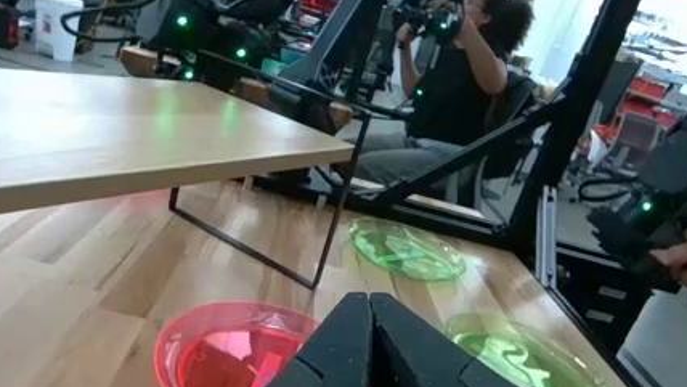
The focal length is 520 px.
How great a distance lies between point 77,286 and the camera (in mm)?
402

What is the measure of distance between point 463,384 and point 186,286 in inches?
16.47

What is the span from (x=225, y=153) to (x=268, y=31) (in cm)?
35.8

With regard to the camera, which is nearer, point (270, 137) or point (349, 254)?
point (270, 137)

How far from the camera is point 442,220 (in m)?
0.796

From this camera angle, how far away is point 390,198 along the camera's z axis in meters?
0.779

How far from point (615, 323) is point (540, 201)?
28.9 centimetres

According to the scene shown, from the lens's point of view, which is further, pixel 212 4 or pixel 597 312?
pixel 597 312

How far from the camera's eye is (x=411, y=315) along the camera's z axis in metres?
0.090

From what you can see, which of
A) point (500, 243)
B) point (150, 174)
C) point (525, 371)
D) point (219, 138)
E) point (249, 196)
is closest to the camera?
point (150, 174)

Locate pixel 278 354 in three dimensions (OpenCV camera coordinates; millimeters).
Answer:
(-51, 125, 396)

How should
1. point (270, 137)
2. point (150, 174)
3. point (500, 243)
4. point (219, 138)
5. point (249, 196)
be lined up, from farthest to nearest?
point (500, 243), point (249, 196), point (270, 137), point (219, 138), point (150, 174)

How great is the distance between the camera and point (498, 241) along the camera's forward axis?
2.644 ft

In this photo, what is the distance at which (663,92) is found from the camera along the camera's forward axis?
487.6 cm

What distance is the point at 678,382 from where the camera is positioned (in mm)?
2535

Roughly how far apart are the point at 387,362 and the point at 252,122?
37.4 cm

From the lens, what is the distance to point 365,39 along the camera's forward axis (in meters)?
0.746

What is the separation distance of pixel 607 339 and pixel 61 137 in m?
0.909

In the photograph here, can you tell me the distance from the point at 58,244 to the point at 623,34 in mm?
723

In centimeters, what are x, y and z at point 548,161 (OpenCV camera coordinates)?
(29.7, -4.6, 77.1)

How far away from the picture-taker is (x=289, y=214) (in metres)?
0.684

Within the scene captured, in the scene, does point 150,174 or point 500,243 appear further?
point 500,243

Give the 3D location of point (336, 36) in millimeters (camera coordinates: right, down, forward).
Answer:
(-11, -213, 719)
